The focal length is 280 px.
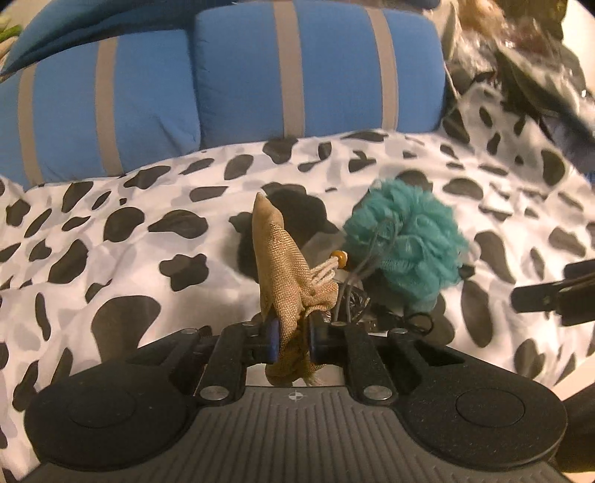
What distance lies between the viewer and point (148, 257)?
0.307m

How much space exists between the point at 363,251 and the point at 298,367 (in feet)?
0.430

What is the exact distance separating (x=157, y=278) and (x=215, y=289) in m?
0.074

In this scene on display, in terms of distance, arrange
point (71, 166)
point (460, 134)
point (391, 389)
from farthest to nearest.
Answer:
point (460, 134) > point (71, 166) > point (391, 389)

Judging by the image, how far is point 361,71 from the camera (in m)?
0.491

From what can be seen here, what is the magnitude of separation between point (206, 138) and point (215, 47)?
19.8 cm

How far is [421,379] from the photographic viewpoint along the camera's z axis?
0.063 meters

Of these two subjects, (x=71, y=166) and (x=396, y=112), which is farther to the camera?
(x=396, y=112)

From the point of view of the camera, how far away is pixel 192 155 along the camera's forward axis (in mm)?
516

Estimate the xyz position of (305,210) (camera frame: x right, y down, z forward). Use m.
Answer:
(0.012, -0.042, 0.311)

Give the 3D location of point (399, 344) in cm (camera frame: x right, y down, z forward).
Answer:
(3.5, 3.2, 8.4)

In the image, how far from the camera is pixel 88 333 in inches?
8.32

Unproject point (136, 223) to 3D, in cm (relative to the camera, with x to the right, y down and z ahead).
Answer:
(-22.7, -3.5, 34.8)

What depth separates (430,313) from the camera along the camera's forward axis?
25.1 centimetres

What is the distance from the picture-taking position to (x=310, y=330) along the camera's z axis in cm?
10.8

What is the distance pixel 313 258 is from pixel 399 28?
1.924 ft

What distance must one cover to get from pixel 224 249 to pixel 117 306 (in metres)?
0.146

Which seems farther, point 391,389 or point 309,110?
point 309,110

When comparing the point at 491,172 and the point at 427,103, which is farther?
the point at 427,103

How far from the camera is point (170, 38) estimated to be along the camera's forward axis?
1.356ft

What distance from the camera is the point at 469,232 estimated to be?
32.1 centimetres

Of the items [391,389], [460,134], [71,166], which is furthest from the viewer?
[460,134]

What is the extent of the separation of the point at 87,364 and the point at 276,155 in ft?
1.522
